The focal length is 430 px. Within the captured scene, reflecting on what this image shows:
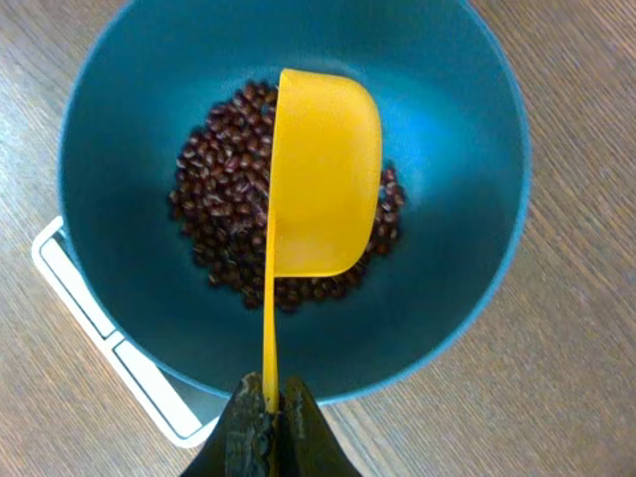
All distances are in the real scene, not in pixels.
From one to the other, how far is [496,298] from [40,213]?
280mm

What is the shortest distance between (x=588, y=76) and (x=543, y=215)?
82mm

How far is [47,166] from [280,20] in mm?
175

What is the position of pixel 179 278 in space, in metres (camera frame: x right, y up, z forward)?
(-0.065, -0.019, 0.197)

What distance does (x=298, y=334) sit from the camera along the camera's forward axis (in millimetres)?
200

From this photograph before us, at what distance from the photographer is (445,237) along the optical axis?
18.7 cm

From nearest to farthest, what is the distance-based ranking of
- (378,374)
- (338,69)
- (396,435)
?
(378,374)
(338,69)
(396,435)

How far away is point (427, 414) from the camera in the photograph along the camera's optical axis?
0.25 metres

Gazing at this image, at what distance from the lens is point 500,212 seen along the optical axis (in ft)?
0.52

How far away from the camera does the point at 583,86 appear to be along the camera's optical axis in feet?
0.83

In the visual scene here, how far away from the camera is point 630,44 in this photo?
0.833 feet

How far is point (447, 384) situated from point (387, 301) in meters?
0.09

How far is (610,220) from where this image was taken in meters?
0.25

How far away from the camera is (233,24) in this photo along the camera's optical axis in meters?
0.18

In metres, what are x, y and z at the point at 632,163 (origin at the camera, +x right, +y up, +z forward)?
(0.174, 0.042, 0.254)

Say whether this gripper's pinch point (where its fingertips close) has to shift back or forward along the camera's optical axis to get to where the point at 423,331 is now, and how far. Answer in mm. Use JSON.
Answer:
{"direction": "forward", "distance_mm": 68}

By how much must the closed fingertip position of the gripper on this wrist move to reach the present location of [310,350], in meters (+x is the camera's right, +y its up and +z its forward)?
(0.006, -0.014, 0.092)

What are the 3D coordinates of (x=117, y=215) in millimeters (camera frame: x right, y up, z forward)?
(-85, 10, 175)

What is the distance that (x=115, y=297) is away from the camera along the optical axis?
0.16 m

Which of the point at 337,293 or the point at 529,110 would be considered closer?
the point at 337,293

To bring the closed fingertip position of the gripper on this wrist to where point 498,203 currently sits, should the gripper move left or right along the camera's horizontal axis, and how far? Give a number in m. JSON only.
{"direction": "right", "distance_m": 0.074}

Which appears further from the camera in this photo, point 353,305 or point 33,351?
point 33,351

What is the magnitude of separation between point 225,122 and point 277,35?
47 millimetres

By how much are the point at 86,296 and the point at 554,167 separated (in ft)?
0.91

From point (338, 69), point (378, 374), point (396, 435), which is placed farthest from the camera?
point (396, 435)

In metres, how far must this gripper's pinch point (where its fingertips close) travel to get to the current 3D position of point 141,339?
0.08

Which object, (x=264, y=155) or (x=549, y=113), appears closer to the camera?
(x=264, y=155)
